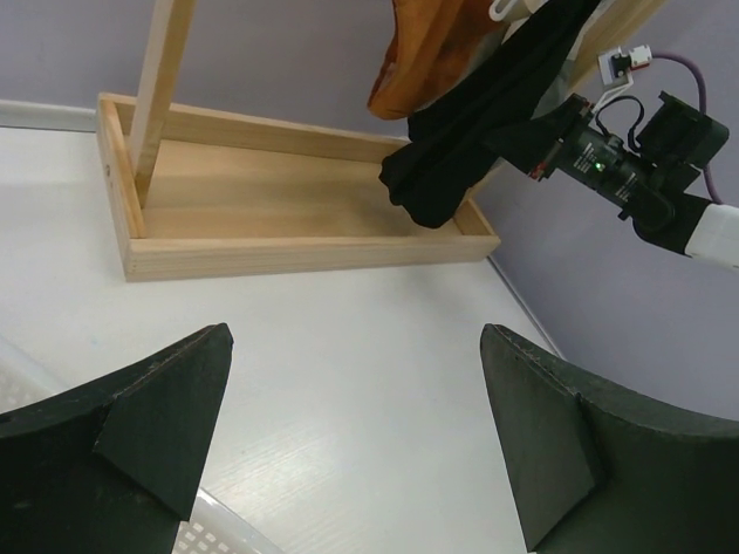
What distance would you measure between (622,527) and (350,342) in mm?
487

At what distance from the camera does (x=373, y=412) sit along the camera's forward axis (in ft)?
1.66

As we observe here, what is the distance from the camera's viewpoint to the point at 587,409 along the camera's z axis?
80mm

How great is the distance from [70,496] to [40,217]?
1.571ft

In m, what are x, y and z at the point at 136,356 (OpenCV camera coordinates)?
(-0.213, 0.073, 0.416)

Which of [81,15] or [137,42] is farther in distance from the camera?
[137,42]

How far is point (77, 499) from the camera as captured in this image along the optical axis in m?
0.07

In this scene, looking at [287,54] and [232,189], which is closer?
[232,189]

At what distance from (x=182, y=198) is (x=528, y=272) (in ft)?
1.97

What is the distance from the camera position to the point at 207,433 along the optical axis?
13.0 centimetres

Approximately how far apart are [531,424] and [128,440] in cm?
8.6

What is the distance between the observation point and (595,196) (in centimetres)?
73.9

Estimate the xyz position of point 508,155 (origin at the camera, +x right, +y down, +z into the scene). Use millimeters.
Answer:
(169, -148, 555)

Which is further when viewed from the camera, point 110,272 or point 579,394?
point 110,272

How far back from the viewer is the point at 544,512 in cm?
9.8

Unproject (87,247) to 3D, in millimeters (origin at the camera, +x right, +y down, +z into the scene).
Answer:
(-282, -29, 457)

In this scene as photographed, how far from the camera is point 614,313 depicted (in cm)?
73.7

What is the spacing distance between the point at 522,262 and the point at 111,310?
0.68 meters

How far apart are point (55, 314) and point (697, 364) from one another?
0.81 meters

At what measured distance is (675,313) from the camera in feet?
2.21

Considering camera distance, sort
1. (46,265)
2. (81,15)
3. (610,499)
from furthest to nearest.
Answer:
(81,15), (46,265), (610,499)

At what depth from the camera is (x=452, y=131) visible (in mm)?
566

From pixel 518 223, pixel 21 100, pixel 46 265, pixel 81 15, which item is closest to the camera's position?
pixel 46 265
